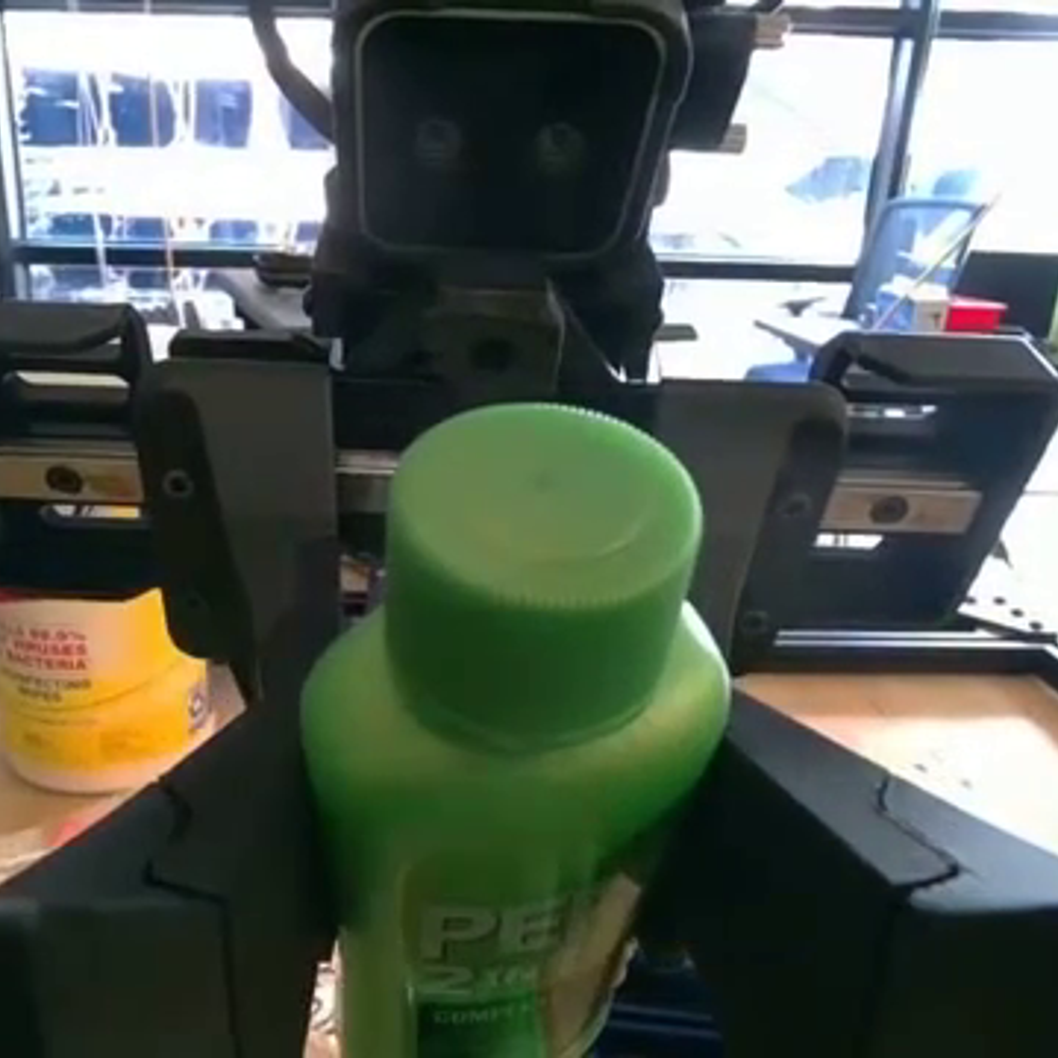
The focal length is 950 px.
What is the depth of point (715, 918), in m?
0.083
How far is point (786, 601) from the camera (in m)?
0.156
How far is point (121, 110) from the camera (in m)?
3.242
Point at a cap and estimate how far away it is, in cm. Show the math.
Location: (542, 498)
Edges: (535, 742), (549, 407)
Size in pixels = √((549 - 535)² + (742 - 407)²) = 335 px
True size ≈ 2.7 cm
Distance from the camera = focal length · true size / size in pixels = 950 · 2.7 / 335 = 7.7 cm
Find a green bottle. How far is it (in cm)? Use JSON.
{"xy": [515, 706], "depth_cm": 7.0}
